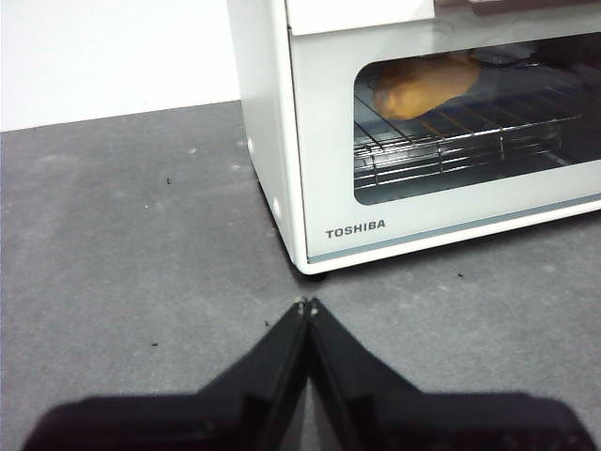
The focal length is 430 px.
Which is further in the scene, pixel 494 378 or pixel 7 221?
pixel 7 221

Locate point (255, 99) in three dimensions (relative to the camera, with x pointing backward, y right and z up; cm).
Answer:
(-30.4, -3.7, 9.0)

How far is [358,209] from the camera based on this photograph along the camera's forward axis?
10.57 inches

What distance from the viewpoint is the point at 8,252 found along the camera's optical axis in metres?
0.377

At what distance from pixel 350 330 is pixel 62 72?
596mm

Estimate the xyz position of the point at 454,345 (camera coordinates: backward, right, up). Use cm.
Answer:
(-26.1, 8.9, -7.3)

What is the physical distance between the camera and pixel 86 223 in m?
0.408

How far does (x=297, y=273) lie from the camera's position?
1.071 feet

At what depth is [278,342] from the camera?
0.099 m

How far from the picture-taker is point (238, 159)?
1.671 feet

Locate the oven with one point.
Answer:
(376, 187)

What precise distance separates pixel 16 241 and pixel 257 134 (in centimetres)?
24.8

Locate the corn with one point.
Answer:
[423, 85]

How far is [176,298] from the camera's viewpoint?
1.023 ft

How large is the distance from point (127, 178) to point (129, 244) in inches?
5.42

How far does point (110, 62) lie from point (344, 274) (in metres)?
0.525

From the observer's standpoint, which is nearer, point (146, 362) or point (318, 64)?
point (318, 64)

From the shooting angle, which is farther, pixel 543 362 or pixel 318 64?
pixel 543 362

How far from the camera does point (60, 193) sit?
46.5 cm
